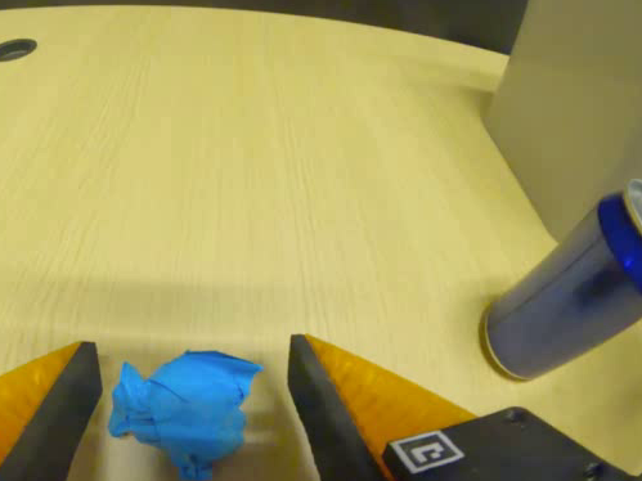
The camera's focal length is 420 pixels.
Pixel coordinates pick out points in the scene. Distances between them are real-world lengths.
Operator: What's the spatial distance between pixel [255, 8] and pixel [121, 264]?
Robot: 44.2 cm
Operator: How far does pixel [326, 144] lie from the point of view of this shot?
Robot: 29.2 cm
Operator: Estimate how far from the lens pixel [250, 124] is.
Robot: 28.7 cm
